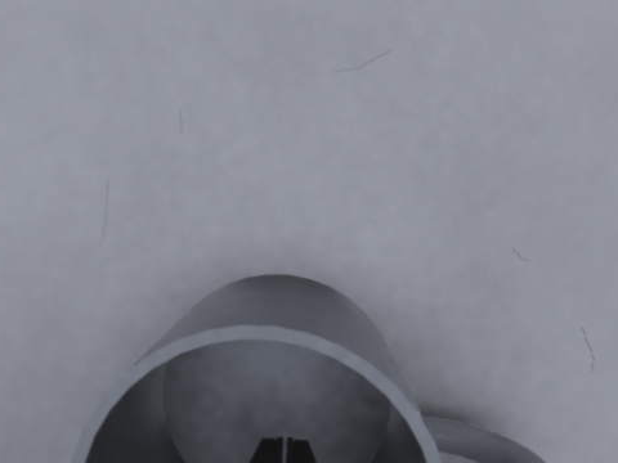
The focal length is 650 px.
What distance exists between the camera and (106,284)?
0.730ft

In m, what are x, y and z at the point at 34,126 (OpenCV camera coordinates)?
(-0.095, -0.036, 0.219)

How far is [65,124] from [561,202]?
170 millimetres

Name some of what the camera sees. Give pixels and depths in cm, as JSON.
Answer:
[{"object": "mug", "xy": [274, 389], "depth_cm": 22.0}]

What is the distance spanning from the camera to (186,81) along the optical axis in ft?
0.715

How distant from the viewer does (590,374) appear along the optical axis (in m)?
0.223

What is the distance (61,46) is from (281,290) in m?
0.115

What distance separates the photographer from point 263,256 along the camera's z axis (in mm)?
222

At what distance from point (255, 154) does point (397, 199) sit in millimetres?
50

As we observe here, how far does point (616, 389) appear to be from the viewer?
0.224m

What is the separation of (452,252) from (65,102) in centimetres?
14.2

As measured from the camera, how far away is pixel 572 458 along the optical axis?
0.225 m

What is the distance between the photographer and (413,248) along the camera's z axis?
0.221 meters

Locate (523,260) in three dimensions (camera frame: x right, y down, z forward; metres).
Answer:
(0.072, 0.010, 0.221)

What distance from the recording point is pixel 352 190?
22.0cm
